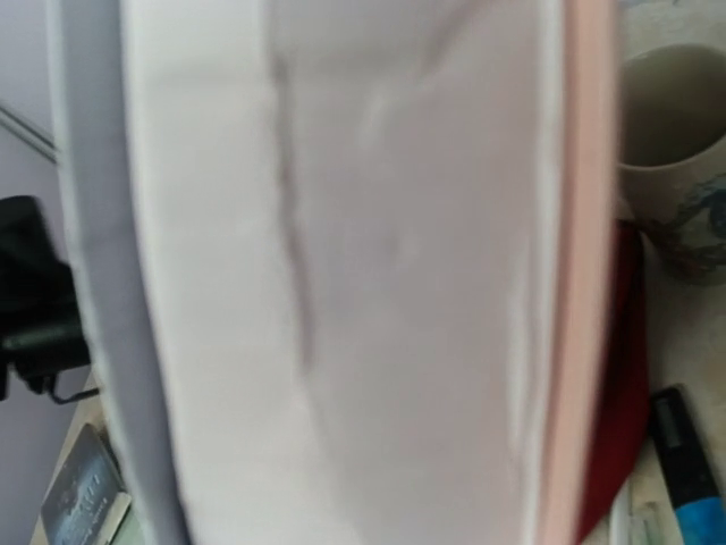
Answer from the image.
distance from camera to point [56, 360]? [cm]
approx. 37cm

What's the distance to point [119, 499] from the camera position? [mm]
approx. 581mm

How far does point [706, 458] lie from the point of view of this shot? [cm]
approx. 29cm

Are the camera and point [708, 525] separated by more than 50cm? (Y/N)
N

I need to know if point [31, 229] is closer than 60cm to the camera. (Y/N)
Y

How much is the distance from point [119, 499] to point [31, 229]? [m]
approx. 0.37m

